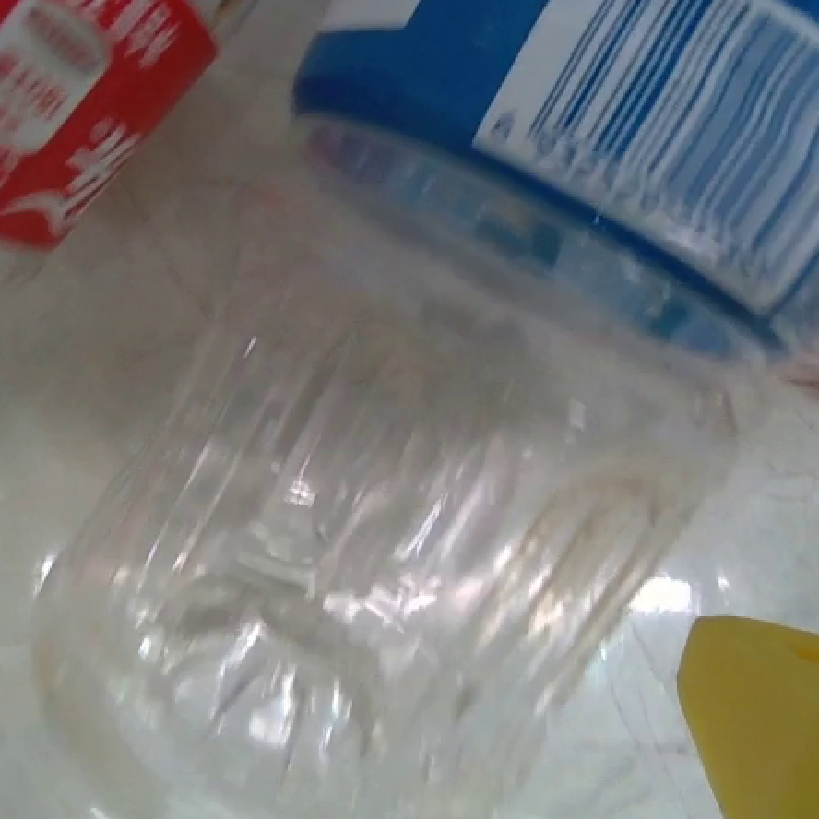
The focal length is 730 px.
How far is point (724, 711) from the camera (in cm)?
8.5
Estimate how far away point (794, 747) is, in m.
0.073
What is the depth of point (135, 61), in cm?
6.7
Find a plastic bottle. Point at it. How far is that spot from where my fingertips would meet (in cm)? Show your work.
Where the fingertips would meet: at (318, 656), depth ≈ 9.3 cm
Plastic bottle: at (452, 425), depth ≈ 12.4 cm
Ahead = object depth - fingertip depth = 12.4 - 9.3 = 3.1 cm
Right of the fingertips ≈ 2.3 cm
Down from the fingertips ≈ -2.8 cm
Total distance = √(ahead² + right² + down²) = √(3.1² + 2.3² + (-2.8)²) = 4.8 cm
